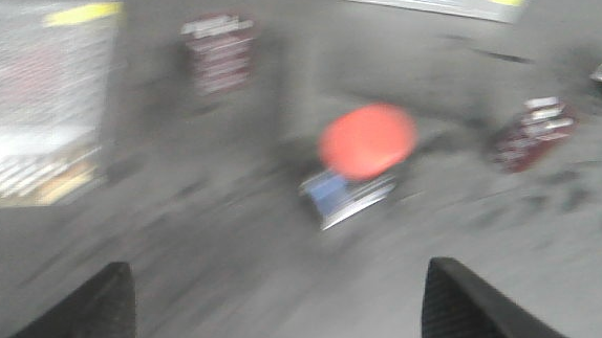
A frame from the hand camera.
The sideways correction needed to align the end effector with the red mushroom-cap switch is 4.9 centimetres right.
Along the gripper's pointing direction, the red mushroom-cap switch lies ahead of the fingertips by 16.0 centimetres.
